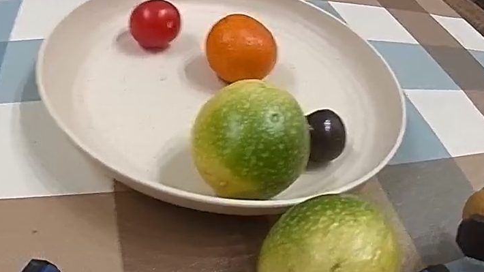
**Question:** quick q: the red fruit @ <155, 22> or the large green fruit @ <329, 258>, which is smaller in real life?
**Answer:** The red fruit.

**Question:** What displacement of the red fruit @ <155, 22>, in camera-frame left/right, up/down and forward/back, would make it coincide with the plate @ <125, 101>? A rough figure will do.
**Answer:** 1 centimeter left, 5 centimeters down and 2 centimeters back.

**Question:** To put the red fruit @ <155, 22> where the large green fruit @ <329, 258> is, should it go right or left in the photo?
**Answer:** Right.

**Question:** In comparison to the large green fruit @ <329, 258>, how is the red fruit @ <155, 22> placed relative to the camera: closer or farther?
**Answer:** Farther.

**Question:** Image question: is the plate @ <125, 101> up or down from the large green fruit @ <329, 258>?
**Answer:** Up.

